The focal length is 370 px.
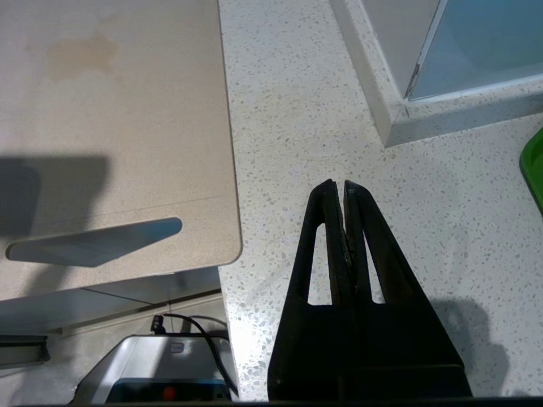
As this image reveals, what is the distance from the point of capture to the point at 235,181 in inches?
14.60

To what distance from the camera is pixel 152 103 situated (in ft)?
1.324

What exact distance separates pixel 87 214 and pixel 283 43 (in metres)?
0.278

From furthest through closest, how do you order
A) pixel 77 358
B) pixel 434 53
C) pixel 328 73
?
pixel 77 358 > pixel 328 73 > pixel 434 53

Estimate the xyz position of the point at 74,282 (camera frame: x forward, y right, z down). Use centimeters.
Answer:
(35.2, -18.0, 7.3)

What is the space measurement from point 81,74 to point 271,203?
0.261m

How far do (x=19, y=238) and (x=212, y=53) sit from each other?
27.4cm

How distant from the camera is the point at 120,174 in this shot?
1.251 feet

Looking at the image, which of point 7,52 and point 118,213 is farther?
point 7,52

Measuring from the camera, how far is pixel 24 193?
0.384m

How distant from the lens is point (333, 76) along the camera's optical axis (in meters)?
0.398

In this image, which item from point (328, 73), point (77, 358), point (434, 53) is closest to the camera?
point (434, 53)

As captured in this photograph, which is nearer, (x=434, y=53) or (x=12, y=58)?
(x=434, y=53)

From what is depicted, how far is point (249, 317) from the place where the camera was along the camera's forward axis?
32.4 centimetres

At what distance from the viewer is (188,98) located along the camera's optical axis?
404 mm

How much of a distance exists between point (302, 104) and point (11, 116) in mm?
311

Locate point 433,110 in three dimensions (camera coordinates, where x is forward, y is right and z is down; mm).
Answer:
(318, 147, -85)

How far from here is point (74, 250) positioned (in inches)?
14.80

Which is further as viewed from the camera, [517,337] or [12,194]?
[12,194]

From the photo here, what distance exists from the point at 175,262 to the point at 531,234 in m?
0.336

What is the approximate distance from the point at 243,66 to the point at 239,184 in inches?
5.66

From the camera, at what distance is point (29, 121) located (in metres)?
0.409

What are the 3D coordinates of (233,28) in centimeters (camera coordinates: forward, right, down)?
(43.4, -4.4, -20.6)
